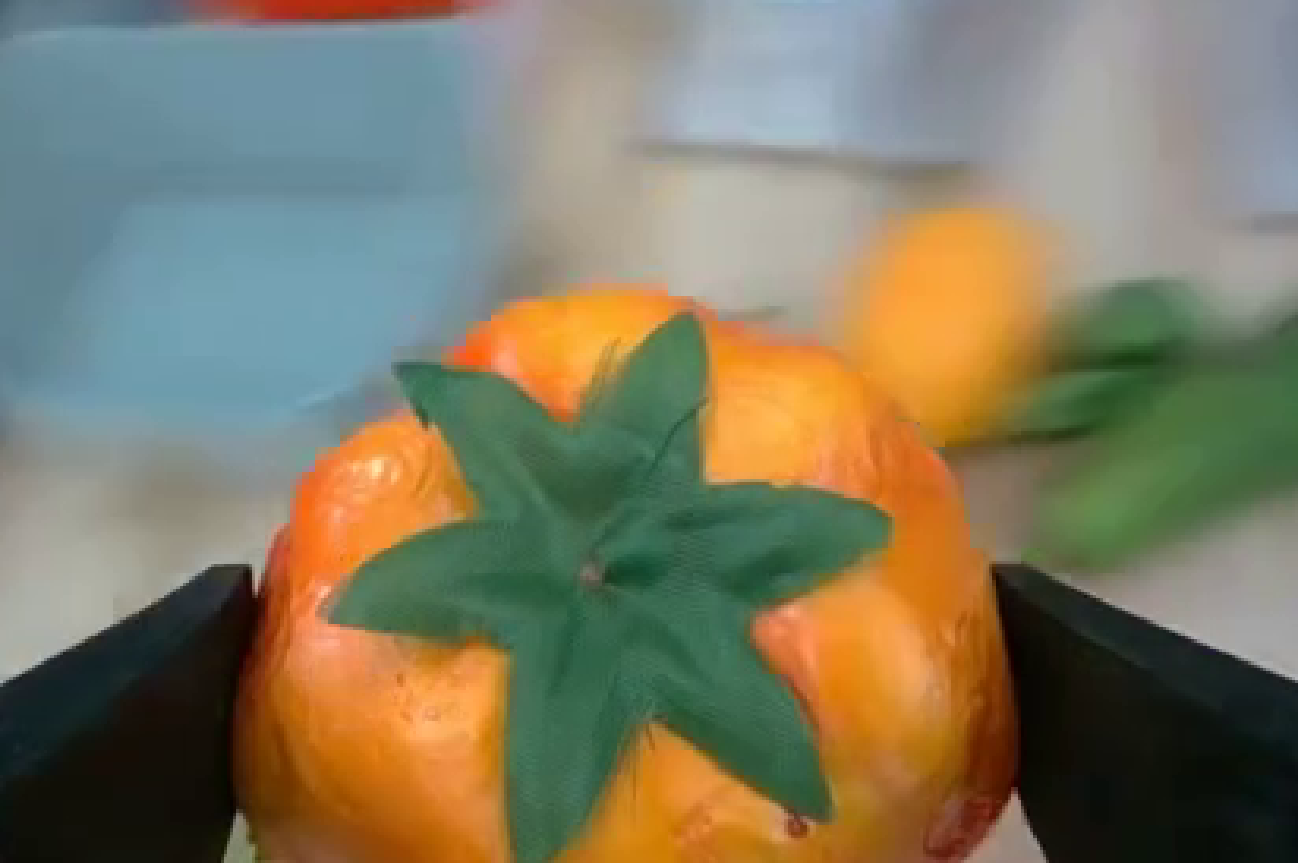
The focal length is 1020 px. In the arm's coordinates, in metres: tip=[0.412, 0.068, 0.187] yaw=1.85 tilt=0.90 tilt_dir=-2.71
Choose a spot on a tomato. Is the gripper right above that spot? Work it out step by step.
Tomato: pixel (619, 625)
Going straight down, the gripper lands at: (620, 623)
Offset right in the picture ≈ 0.002 m
Offset up in the picture ≈ -0.010 m
Picture right, in the arm's axes = (cos(yaw), sin(yaw)) = (cos(1.85), sin(1.85)) = (-0.276, 0.961)
Picture up, in the arm's axes = (-sin(yaw), cos(yaw)) = (-0.961, -0.276)
Move = offset right × picture right + offset up × picture up = 0.002 × (-0.276, 0.961) + (-0.010) × (-0.961, -0.276) = (0.009, 0.005) m
New position = tip + move = (0.412, 0.068) + (0.009, 0.005) = (0.421, 0.073) m
Length of the move = √(0.009² + 0.005²) = 0.010 m
Lined up (within 0.02 m)? 0.010 < 0.02, so yes
